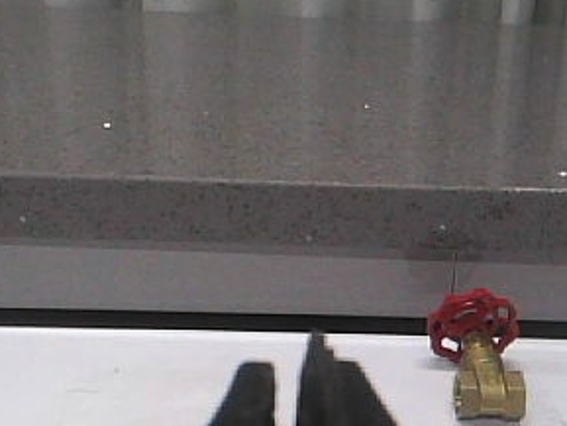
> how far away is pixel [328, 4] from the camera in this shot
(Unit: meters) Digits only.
1.163
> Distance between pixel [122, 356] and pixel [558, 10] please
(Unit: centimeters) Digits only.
82.5
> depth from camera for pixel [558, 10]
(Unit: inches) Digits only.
46.4
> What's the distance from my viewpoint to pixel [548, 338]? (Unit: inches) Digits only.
23.8
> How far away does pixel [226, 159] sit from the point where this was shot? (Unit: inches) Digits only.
23.8
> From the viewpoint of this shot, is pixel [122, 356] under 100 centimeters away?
yes
